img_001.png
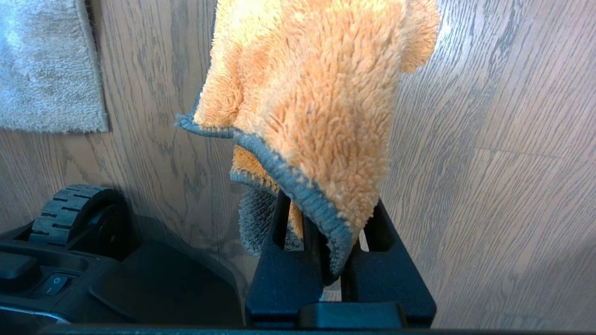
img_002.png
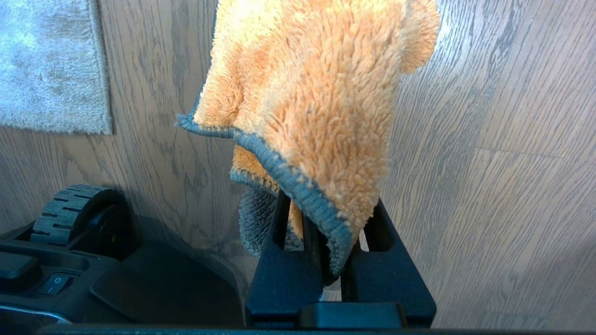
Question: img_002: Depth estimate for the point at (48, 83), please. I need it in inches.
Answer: 16.1 inches.

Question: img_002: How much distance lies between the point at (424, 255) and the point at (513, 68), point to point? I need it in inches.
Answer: 12.4 inches.

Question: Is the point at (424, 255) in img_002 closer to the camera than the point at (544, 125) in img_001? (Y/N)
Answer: N.

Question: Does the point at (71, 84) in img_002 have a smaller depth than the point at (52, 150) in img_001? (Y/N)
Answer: Y.

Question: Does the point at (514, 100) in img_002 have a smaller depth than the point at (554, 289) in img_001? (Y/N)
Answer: Y.

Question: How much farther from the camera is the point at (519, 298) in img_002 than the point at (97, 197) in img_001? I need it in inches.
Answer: 3.8 inches.

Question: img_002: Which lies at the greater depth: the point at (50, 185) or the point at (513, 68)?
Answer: The point at (50, 185).

